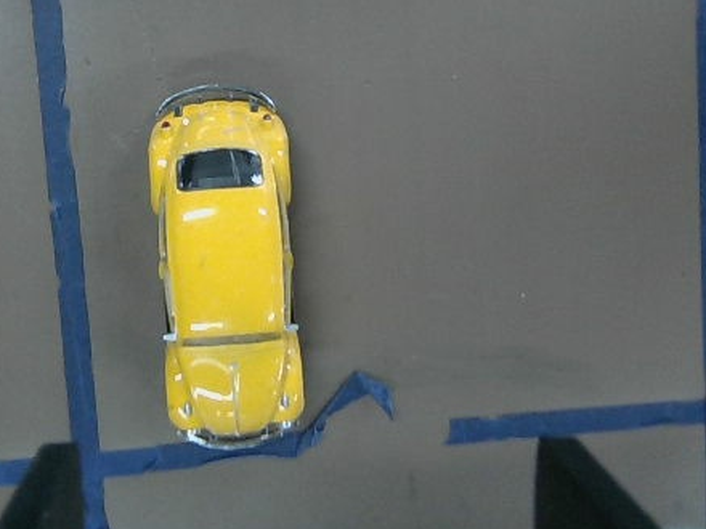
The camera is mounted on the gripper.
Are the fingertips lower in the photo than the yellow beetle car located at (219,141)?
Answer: Yes.
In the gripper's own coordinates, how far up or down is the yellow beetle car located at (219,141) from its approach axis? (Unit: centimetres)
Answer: It's 6.6 cm up.
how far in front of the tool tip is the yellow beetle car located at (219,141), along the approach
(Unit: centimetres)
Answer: 8.7 cm along the approach axis.
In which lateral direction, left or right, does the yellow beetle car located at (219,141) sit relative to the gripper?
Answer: Left, I think.
